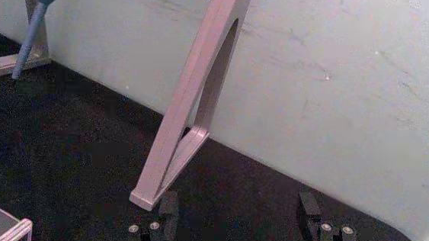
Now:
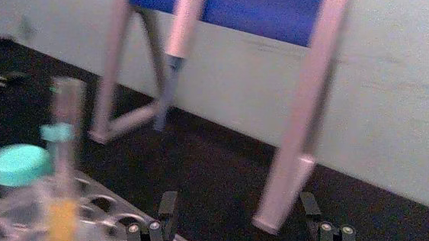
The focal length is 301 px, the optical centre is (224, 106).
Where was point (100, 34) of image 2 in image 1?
out of view
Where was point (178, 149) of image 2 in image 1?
[48, 109]
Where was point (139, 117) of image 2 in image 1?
[0, 65]
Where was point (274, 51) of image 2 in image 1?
[178, 10]
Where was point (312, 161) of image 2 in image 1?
[202, 134]
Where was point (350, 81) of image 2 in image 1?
[252, 54]
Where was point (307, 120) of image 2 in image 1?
[199, 83]
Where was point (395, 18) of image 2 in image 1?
out of view
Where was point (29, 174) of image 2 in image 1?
out of view
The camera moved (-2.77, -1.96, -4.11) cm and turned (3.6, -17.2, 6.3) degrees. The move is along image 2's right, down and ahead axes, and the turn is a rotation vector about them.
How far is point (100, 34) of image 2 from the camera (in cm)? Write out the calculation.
Match in image 1: out of view, so can't triangulate
Depth by eye ≈ 64.5 cm
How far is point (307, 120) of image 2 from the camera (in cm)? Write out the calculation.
Match in image 1: (199, 83)
Lens distortion: small
Corrected for the turn = (199, 83) rotated by (-3.6, 17.2, -6.3) degrees = (289, 100)
Disparity in y = 100 - 120 = -20 px
Pixels from centre = 100 - 106 = -6 px
Depth = (focal length · move down - pixels from centre · move ahead) / disparity = (301 · (-1.96) - (-6) · (-4.11)) / (-20) = (-589.96 - 24.66) / (-20) = -614.62 / (-20) = 30.7 cm
